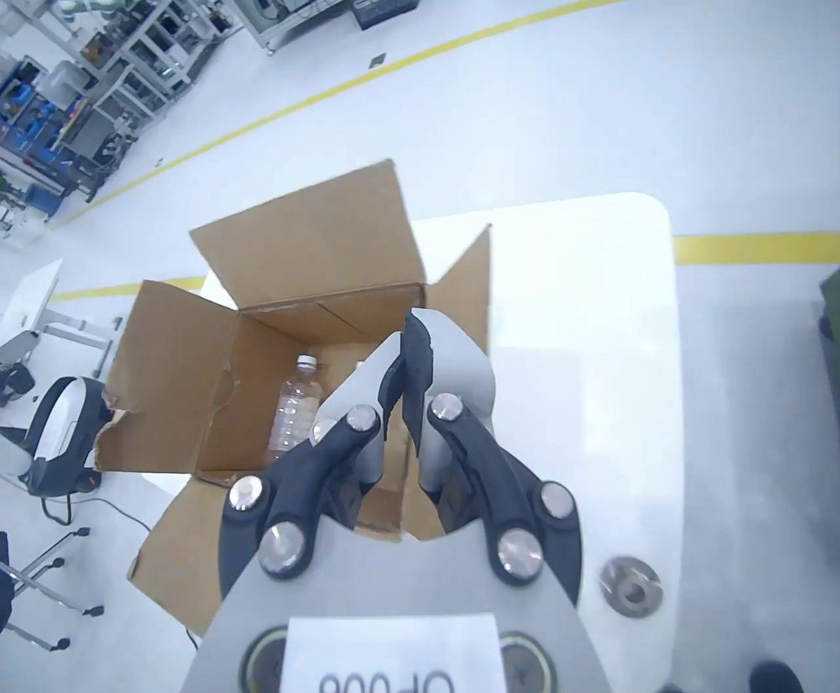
Input: If you read the photo like a line of English text, does the round metal flange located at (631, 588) come before or after the middle? Format: JSON
Output: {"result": "after"}
Input: Which side edge of the frame is the round metal flange closest to: left or right? Format: JSON
Output: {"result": "right"}
